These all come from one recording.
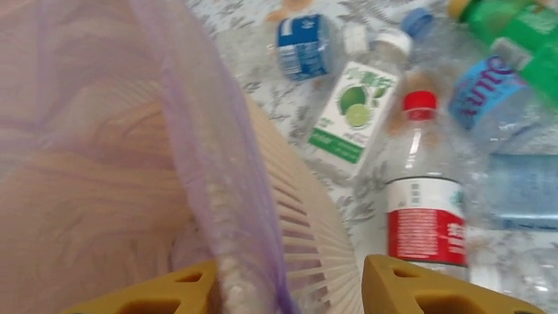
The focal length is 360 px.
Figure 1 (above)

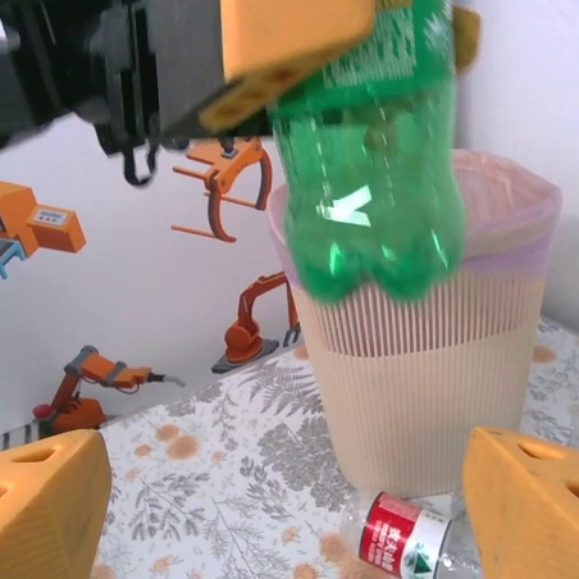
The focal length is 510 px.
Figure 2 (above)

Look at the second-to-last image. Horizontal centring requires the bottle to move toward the left.
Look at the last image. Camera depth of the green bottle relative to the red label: closer.
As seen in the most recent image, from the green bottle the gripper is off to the left.
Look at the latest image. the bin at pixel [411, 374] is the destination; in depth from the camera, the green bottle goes farther
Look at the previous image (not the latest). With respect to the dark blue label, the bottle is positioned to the right in the frame.
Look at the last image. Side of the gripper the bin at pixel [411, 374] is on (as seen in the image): right
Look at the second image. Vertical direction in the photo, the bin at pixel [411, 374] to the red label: down.
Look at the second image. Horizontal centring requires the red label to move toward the left.
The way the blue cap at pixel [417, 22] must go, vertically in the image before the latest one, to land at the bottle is down.
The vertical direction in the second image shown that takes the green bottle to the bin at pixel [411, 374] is down.
